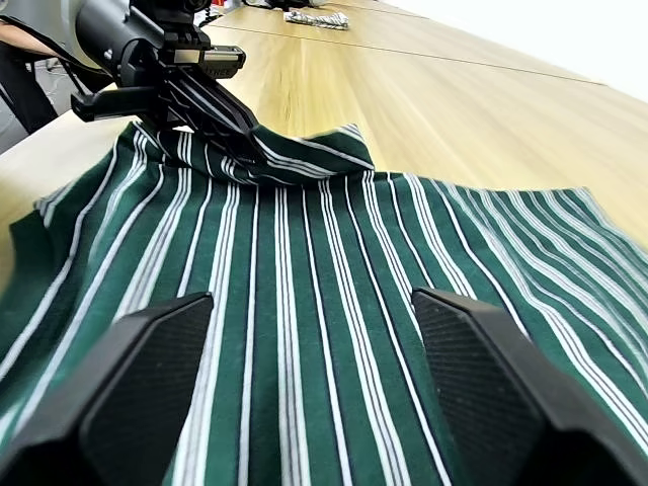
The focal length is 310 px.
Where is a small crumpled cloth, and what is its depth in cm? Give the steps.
Position in the image: (315, 19)
Opposite edges: (284, 19), (348, 21)
Apparent size = sqrt((348 - 284)^2 + (21 - 19)^2) = 64 px
Physical size: about 15.5 cm
Depth = focal length * physical size / apparent size = 310 * 15.5 / 64 = 75.1 cm
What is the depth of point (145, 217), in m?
0.19
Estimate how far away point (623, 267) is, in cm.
20.6
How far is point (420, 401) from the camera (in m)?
0.13
